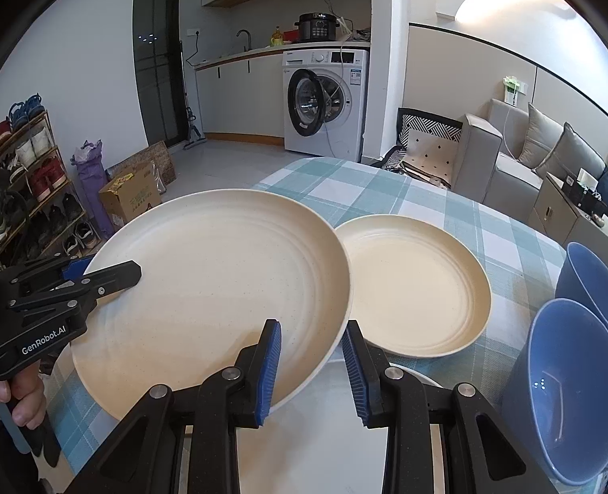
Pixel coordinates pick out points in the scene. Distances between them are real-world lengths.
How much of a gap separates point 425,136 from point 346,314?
6.863 feet

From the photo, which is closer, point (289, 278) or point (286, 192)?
point (289, 278)

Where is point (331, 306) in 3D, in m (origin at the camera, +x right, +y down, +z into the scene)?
(0.015, 0.033, 0.134)

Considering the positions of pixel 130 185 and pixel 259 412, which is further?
pixel 130 185

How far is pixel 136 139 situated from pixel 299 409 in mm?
1835

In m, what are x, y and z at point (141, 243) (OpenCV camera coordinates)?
(-0.144, -0.006, 0.182)

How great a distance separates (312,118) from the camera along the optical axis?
59.60 inches

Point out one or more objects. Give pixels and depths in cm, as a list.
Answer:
- white plate (319, 451): 12.8 cm
- held plate (211, 271): 17.4 cm
- smaller cream plate (415, 287): 25.0 cm

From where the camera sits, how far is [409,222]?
30.3 centimetres

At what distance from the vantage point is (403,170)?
1.612 meters

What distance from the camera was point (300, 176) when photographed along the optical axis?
1.534ft

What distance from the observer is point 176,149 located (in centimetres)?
218.2

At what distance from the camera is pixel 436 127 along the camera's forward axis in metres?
1.595

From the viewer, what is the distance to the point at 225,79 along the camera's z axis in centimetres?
182.5

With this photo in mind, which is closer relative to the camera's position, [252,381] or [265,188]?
[252,381]

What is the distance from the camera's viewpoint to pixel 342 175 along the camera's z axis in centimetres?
46.8

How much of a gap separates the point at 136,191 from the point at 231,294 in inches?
50.32

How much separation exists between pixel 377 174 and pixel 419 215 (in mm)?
152
